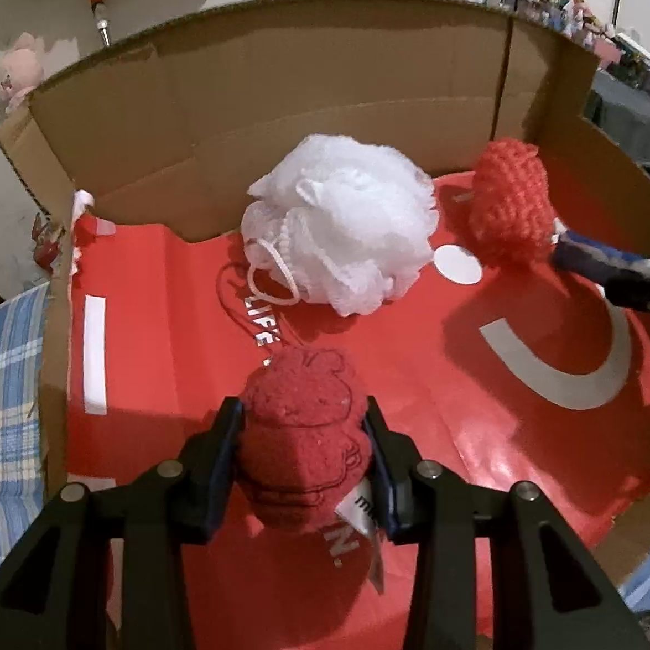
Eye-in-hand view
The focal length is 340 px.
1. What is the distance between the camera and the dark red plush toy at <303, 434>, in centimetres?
roughly 8.9 centimetres
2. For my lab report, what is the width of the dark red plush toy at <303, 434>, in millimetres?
roughly 37 millimetres
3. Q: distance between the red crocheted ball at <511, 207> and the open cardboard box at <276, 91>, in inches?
roughly 5.5 inches
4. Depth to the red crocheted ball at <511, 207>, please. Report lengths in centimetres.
roughly 15.5 centimetres
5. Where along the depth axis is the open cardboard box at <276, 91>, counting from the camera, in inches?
roughly 5.6 inches
